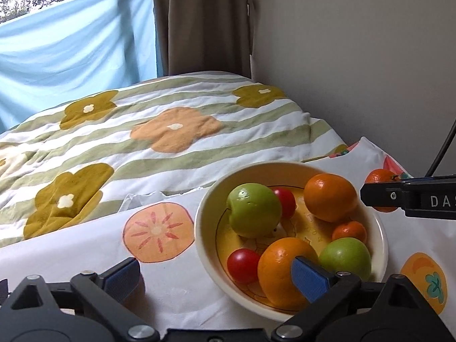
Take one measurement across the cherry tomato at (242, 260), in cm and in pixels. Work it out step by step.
Physical size: about 3.1 cm
Opposite edges: (241, 282), (244, 248)
Apparent size = sqrt((244 - 241)^2 + (282 - 248)^2) = 34 px
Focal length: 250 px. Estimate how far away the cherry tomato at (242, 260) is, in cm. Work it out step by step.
Distance from the camera = focal length * physical size / apparent size = 250 * 3.1 / 34 = 22.8 cm
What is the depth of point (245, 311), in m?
0.212
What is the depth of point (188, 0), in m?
0.979
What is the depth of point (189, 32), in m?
1.127
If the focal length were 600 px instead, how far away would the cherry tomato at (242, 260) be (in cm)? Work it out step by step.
Distance from the camera = focal length * physical size / apparent size = 600 * 3.1 / 34 = 54.7 cm
